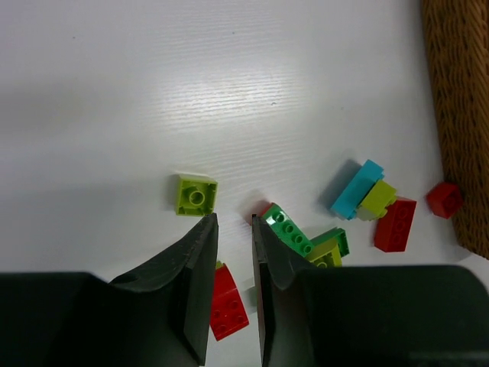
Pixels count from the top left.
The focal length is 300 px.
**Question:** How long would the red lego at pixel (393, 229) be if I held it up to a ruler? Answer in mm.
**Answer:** Estimated 66 mm.

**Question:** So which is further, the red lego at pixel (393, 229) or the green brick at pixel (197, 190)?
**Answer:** Farther: the red lego

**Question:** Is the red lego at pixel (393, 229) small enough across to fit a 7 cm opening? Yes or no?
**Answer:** Yes.

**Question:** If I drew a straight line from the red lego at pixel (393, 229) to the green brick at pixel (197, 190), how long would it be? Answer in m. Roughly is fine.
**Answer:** Around 0.24 m.

